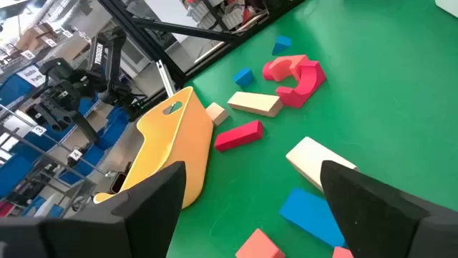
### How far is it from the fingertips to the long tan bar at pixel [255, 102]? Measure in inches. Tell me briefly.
I'd put it at 10.1 inches.

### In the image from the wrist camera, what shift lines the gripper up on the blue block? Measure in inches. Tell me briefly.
Adjust 2.2 inches to the right and 2.9 inches down.

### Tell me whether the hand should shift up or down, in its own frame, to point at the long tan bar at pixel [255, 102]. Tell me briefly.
It's down in the gripper's frame.

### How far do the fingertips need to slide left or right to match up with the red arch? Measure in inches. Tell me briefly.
About 3.6 inches to the right, I think.

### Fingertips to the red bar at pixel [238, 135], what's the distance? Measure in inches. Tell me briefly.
About 8.5 inches from the red bar at pixel [238, 135].

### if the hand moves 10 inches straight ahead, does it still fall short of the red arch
no

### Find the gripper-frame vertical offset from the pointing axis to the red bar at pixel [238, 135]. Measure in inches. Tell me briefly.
Go 2.5 inches down.

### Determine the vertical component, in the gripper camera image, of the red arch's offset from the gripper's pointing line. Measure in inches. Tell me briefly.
Go 0.4 inches up.

